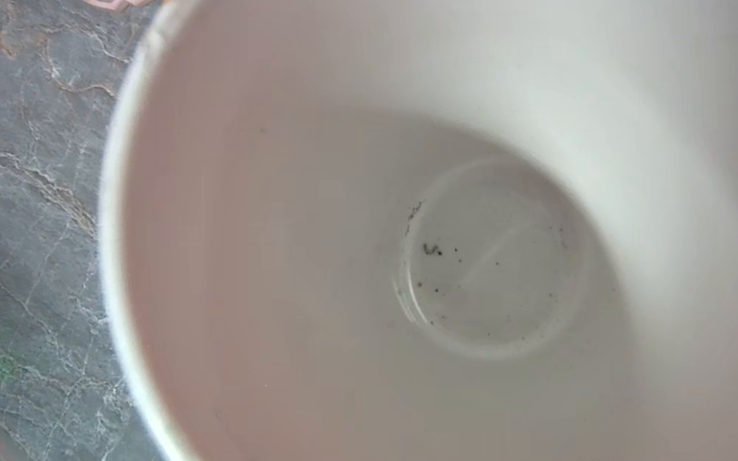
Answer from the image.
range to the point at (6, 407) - 23.3 cm
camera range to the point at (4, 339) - 23.5 cm
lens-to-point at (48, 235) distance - 23.2 cm
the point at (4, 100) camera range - 24.3 cm
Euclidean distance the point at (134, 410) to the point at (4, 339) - 6.3 cm
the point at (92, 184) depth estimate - 22.7 cm
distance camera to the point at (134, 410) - 21.6 cm
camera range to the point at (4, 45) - 24.5 cm
